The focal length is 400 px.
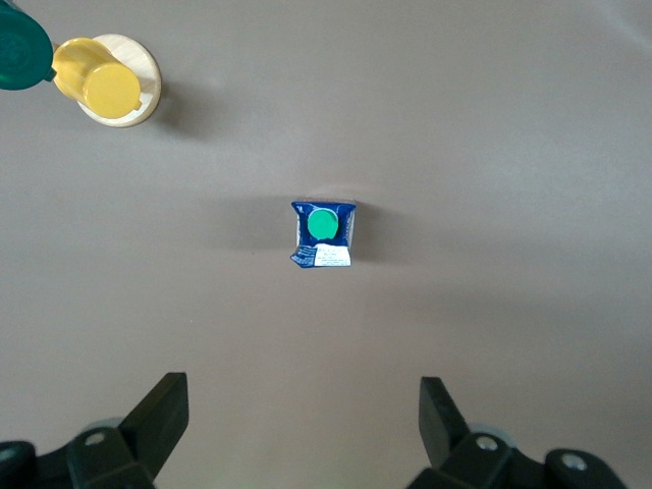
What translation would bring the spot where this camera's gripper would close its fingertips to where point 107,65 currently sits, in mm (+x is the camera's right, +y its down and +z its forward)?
(-241, -270, 279)

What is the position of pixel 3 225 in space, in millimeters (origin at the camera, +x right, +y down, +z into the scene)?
(-527, -38, 633)

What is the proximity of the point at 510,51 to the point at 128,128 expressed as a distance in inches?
23.09

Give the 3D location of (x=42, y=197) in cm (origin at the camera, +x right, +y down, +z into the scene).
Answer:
(-45.8, -8.3, 62.5)

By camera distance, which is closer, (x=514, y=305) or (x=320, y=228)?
(x=320, y=228)

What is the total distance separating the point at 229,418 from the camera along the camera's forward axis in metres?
0.677

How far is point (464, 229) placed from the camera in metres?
0.616

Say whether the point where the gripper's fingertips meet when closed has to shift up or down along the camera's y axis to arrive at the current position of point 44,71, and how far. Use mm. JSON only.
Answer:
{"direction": "up", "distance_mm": 245}

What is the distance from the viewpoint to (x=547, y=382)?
651mm

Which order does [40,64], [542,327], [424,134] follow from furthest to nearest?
[542,327]
[424,134]
[40,64]

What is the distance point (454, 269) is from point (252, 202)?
337mm

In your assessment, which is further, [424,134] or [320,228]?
[424,134]

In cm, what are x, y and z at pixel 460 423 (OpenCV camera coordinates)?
(3.9, 5.2, 11.7)

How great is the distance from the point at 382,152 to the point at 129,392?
0.584 m

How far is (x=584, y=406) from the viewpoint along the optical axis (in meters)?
0.655

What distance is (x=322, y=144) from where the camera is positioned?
0.602 metres

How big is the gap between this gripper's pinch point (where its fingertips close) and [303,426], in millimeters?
567

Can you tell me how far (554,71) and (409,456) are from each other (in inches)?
25.95

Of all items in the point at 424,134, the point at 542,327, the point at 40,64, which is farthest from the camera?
the point at 542,327

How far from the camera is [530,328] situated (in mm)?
637

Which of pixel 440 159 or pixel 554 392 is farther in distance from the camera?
pixel 554 392

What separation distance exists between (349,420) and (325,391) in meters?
0.067

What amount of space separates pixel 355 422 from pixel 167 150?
541 mm

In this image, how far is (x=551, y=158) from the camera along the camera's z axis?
1.956ft

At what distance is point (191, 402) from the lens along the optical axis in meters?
0.674

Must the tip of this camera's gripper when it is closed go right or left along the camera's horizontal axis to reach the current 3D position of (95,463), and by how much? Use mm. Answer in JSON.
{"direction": "left", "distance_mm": 46}

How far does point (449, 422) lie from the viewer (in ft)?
0.384
